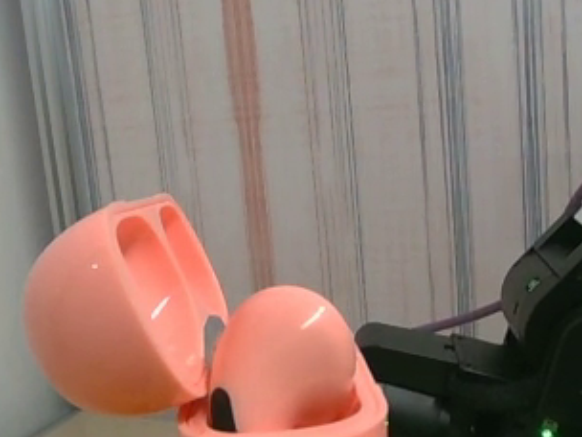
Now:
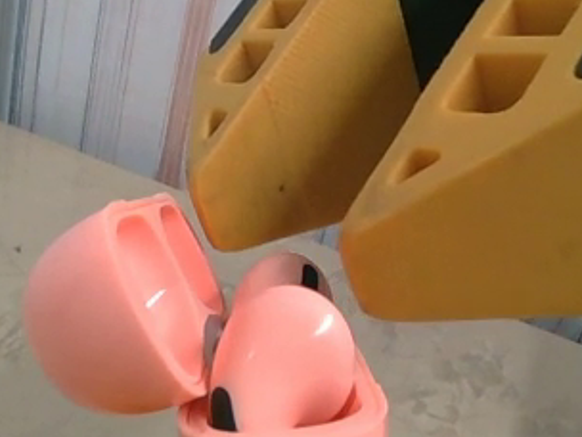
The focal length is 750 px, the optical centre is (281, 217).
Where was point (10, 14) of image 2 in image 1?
hidden
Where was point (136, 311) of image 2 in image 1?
moved
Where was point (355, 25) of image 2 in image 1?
out of view
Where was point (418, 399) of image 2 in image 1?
out of view
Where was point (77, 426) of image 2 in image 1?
out of view
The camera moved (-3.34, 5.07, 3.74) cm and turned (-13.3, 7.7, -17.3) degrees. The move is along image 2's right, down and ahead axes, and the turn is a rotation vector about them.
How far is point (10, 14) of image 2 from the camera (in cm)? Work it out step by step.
Same point in image 1: hidden, so can't triangulate
Depth ≈ 86.7 cm
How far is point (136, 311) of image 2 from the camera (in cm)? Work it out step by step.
Same point in image 1: it moved, so can't triangulate
Depth ≈ 7.1 cm
